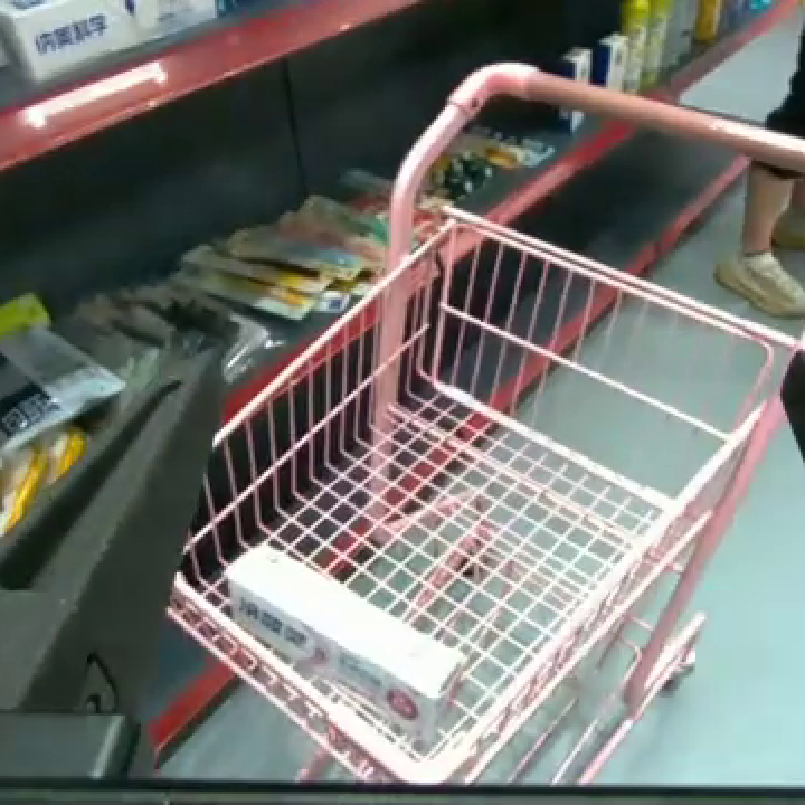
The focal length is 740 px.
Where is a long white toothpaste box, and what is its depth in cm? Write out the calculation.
Pixel: (65, 45)
Edge pixels: (5, 40), (137, 40)
Size in pixels = 137 - 5 = 132 px
Physical size: about 11.4 cm
Distance = focal length * physical size / size in pixels = 740 * 11.4 / 132 = 63.9 cm
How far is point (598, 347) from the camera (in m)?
1.73
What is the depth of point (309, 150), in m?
1.27
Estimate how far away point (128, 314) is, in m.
1.03
